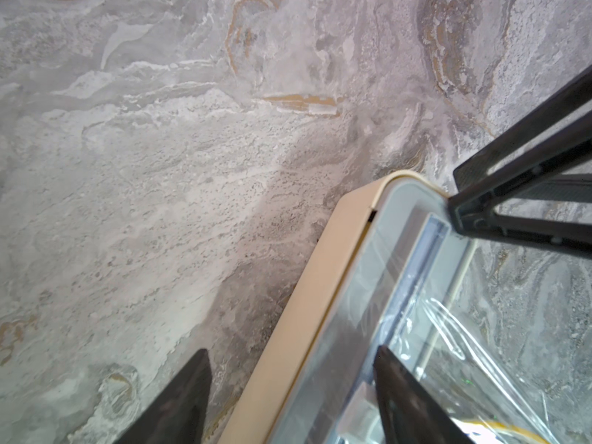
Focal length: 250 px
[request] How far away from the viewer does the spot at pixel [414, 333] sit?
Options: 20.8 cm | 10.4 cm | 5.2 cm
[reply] 10.4 cm
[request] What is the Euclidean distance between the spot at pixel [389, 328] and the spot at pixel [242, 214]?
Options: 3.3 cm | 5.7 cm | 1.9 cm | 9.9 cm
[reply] 9.9 cm
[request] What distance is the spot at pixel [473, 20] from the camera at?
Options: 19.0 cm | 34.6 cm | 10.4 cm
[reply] 19.0 cm
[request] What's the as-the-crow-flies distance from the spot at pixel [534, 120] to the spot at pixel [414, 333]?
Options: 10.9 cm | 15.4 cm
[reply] 10.9 cm
